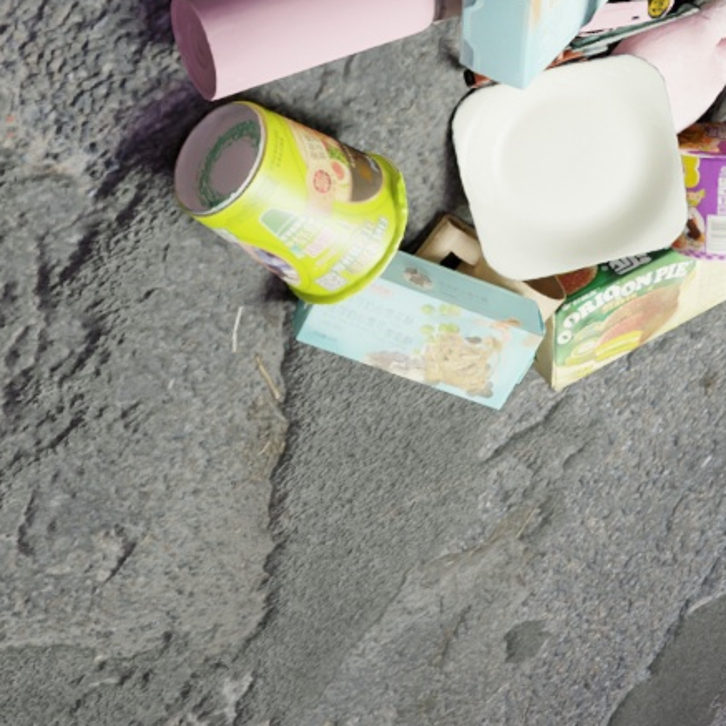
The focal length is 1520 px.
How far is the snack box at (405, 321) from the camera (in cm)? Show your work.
Edge pixels: (301, 306), (520, 381)
Real size parallel to the image plane ~ 17.2 cm
Size in pixels = sqrt((520 - 301)**2 + (381 - 306)**2) = 231 px
Depth = focal length * real size / size in pixels = 1520 * 17.2 / 231 = 113.2 cm
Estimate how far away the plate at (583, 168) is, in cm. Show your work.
Edge pixels: (460, 180), (679, 128)
Real size parallel to the image plane ~ 17.0 cm
Size in pixels = sqrt((679 - 460)**2 + (180 - 128)**2) = 225 px
Depth = focal length * real size / size in pixels = 1520 * 17.0 / 225 = 114.8 cm
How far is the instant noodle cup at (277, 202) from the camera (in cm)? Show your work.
Edge pixels: (199, 121), (389, 264)
Real size parallel to the image plane ~ 15.4 cm
Size in pixels = sqrt((389 - 199)**2 + (264 - 121)**2) = 238 px
Depth = focal length * real size / size in pixels = 1520 * 15.4 / 238 = 98.4 cm
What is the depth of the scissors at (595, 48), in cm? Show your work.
Edge pixels: (464, 81), (699, 9)
Real size parallel to the image plane ~ 16.4 cm
Size in pixels = sqrt((699 - 464)**2 + (81 - 9)**2) = 246 px
Depth = focal length * real size / size in pixels = 1520 * 16.4 / 246 = 101.3 cm
